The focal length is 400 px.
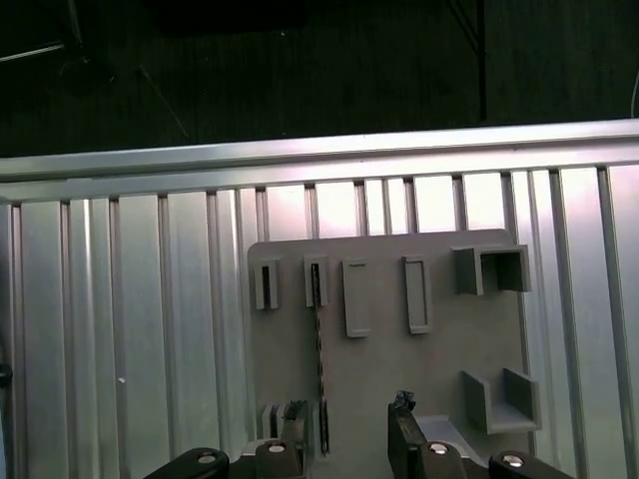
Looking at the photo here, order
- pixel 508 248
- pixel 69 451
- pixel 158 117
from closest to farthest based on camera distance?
1. pixel 508 248
2. pixel 69 451
3. pixel 158 117

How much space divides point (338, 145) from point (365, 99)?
0.84 meters

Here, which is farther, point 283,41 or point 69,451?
point 283,41

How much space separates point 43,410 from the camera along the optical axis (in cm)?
30.7

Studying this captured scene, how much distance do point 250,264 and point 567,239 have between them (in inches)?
10.05

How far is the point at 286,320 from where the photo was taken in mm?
305

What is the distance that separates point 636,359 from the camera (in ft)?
1.03

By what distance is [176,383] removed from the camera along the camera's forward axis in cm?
31.0

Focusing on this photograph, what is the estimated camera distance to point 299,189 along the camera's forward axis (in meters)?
0.32

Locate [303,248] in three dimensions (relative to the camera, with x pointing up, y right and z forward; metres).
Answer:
(-0.003, -0.012, 0.307)

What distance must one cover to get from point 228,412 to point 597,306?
30.7 centimetres

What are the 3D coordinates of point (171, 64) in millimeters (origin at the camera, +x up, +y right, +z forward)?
(504, -409, 1095)

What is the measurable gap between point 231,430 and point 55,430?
138mm

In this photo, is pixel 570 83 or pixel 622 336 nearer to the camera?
pixel 622 336

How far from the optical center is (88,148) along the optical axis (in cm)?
108.4

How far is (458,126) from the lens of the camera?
108.4 centimetres

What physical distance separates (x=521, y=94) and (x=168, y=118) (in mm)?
983

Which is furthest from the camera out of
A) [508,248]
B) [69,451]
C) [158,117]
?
[158,117]

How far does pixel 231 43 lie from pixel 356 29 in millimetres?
356

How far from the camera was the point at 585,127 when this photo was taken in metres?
0.32

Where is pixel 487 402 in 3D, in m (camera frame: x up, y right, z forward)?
(-0.107, 0.115, 0.267)

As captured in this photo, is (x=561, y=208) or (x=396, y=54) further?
(x=396, y=54)

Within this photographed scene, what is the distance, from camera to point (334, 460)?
302 mm
